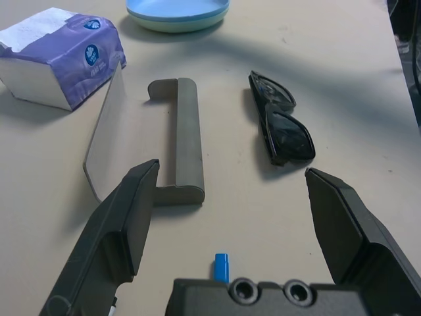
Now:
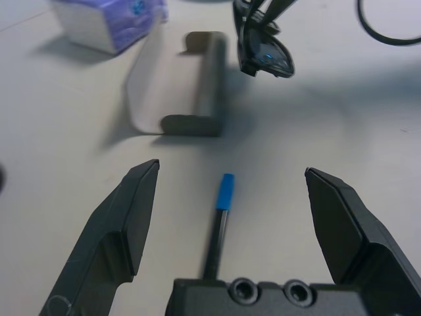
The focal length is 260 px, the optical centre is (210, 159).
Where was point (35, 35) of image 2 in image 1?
out of view
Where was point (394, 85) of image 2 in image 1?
[368, 119]
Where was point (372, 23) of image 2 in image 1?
[332, 55]
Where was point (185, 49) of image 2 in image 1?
[149, 97]
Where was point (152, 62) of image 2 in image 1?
[115, 120]
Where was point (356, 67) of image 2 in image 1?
[328, 103]
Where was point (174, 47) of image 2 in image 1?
[137, 96]
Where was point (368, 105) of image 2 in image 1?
[350, 144]
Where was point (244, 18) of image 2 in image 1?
moved
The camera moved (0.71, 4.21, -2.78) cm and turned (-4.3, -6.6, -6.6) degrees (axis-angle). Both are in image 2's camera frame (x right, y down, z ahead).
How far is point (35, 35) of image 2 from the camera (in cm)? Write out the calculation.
Same point in image 1: out of view, so can't triangulate
Estimated depth ≈ 40.0 cm
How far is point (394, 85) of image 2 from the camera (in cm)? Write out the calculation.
Same point in image 1: (368, 119)
Lens distortion: small
Without the rotation = (368, 119) rotated by (4.3, 6.6, 6.6) degrees = (420, 117)
Parallax in y = 117 - 85 = 32 px
Pixels from centre = 117 - 159 = -42 px
Depth = (focal length · move down - pixels from centre · move ahead) / parallax = (260 · 4.21 - (-42) · (-2.78)) / 32 = (1094.6 - 116.76) / 32 = 977.84 / 32 = 30.6 cm
